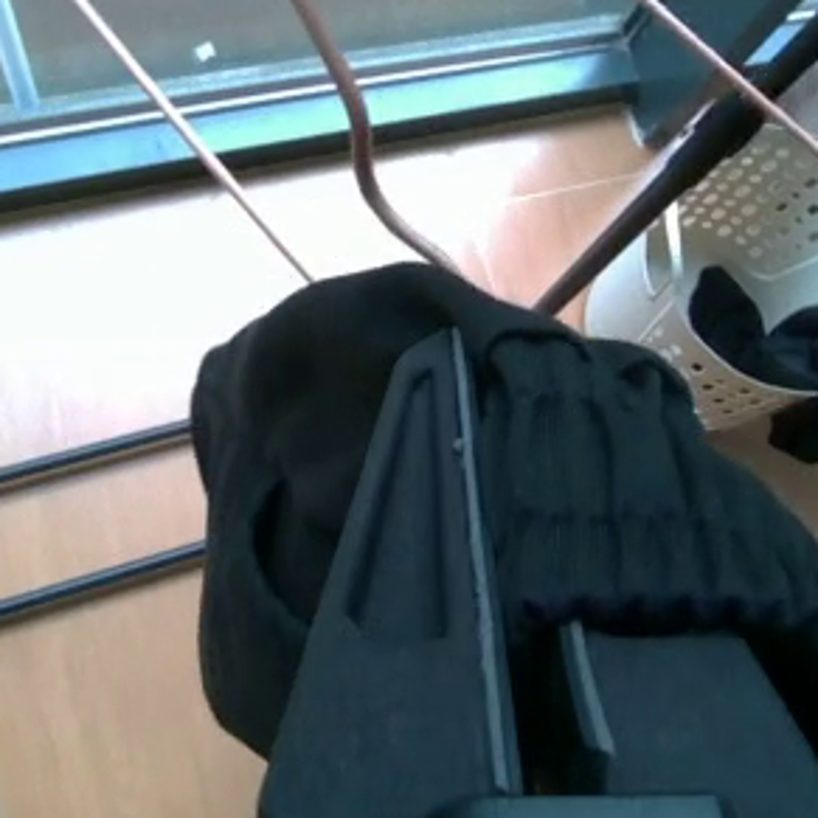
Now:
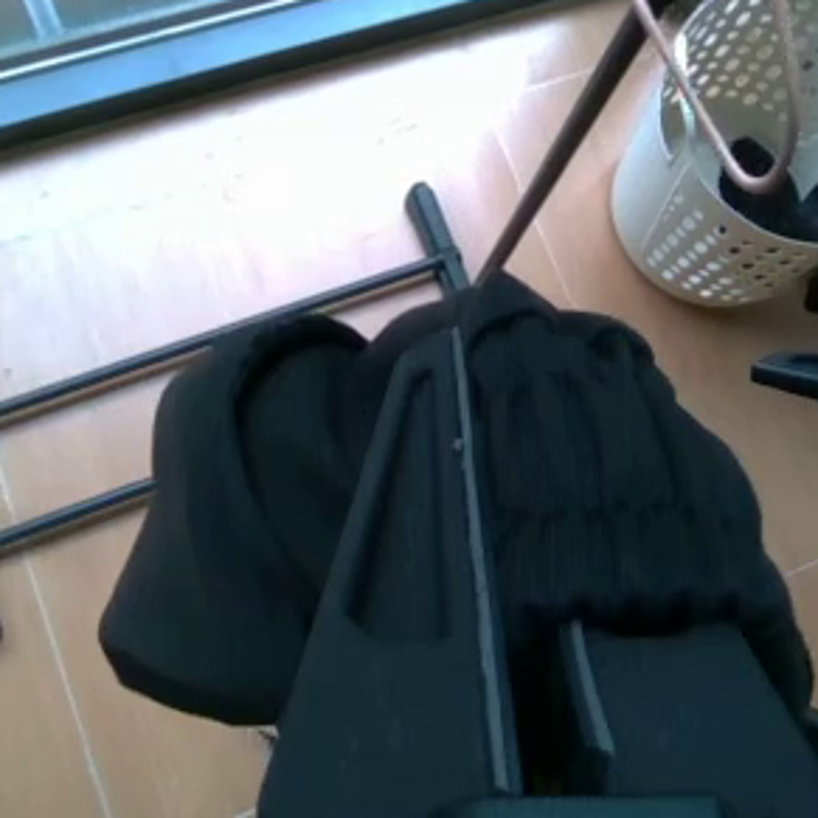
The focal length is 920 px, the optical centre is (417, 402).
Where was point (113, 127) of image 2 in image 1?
[92, 204]
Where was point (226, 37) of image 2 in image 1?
[216, 126]
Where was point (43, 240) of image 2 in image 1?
[7, 314]
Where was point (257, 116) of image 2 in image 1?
[240, 205]
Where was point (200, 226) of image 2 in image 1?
[174, 312]
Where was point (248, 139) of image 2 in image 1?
[229, 227]
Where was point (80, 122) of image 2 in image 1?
[58, 196]
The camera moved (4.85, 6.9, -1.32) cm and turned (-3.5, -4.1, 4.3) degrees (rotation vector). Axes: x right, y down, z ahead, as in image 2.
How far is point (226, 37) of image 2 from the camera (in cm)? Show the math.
Match in image 1: (216, 126)
Lens distortion: small
Corrected for the turn = (216, 126) rotated by (3.5, 4.1, -4.3) degrees = (258, 82)
Parallax in y = 82 - 37 = 45 px
Pixels from centre = 82 - 402 = -320 px
Depth = (focal length * move down - pixels from centre * move ahead) / parallax = (920 * 6.9 - (-320) * (-1.32)) / 45 = (6348 - 422.4) / 45 = 5925.6 / 45 = 131.7 cm
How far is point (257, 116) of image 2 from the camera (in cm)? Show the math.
Match in image 1: (240, 205)
Lens distortion: small
Corrected for the turn = (240, 205) rotated by (3.5, 4.1, -4.3) degrees = (289, 160)
Parallax in y = 160 - 116 = 44 px
Pixels from centre = 160 - 402 = -242 px
Depth = (focal length * move down - pixels from centre * move ahead) / parallax = (920 * 6.9 - (-242) * (-1.32)) / 44 = (6348 - 319.44) / 44 = 6028.56 / 44 = 137.0 cm
